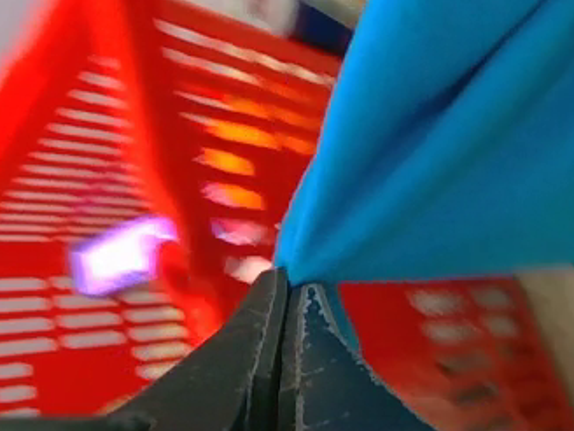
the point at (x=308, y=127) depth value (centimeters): 32.2
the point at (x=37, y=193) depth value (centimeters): 44.7
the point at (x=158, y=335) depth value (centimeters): 54.6
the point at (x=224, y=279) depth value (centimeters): 23.4
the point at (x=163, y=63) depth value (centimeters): 26.9
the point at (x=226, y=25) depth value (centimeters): 31.4
